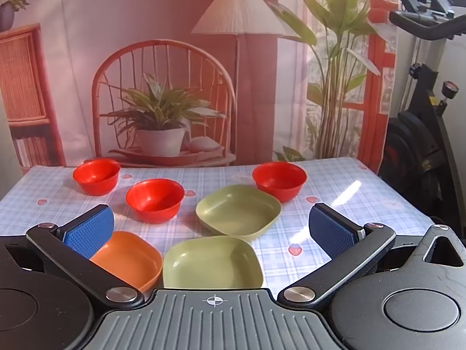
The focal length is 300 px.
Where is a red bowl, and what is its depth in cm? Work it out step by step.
Pixel: (154, 200)
Opposite edges: (126, 201), (181, 201)
Span in pixels = 181 - 126 = 55 px
Real span ≈ 11.2 cm
Distance = focal length * real span / span in pixels = 300 * 11.2 / 55 = 61.1 cm
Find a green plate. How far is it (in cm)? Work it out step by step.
Pixel: (239, 211)
Opposite edges: (200, 201), (275, 220)
Span in pixels = sqrt((275 - 200)^2 + (220 - 201)^2) = 77 px
Real span ≈ 15.4 cm
Distance = focal length * real span / span in pixels = 300 * 15.4 / 77 = 60.0 cm
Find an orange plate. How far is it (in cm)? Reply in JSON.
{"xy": [127, 256], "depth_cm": 48.2}
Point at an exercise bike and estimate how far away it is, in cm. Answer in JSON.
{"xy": [418, 165], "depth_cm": 79.9}
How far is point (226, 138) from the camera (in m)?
0.894
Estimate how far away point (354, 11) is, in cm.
73.4
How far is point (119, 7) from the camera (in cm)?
72.0
